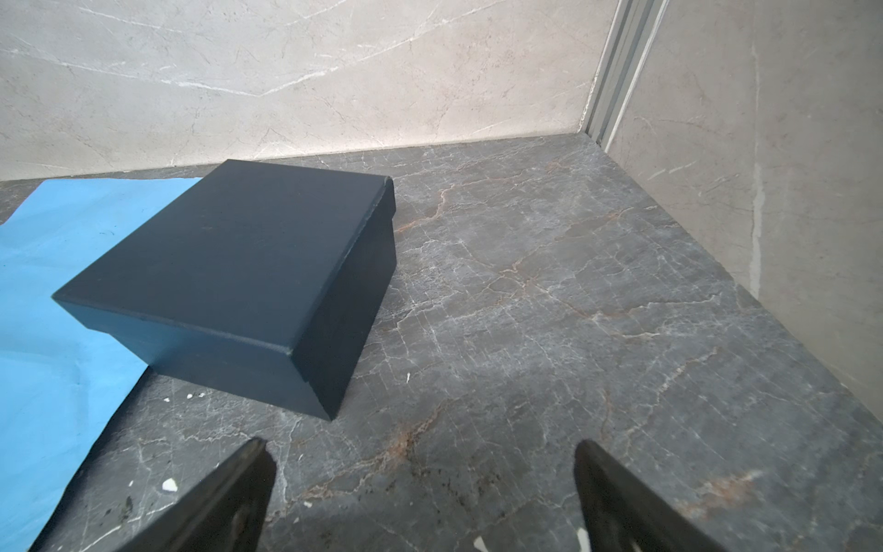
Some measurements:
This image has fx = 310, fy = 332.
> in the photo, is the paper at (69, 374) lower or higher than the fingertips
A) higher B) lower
A
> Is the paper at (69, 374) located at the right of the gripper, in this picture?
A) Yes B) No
B
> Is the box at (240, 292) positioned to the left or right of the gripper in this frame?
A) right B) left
B
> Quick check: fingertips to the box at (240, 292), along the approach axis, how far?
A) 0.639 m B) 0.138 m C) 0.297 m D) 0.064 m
D
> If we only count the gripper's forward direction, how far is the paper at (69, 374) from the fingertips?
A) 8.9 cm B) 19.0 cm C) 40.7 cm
A
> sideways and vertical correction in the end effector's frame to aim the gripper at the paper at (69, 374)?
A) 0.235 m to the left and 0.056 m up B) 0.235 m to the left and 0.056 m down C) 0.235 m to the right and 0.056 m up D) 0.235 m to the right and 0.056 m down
B
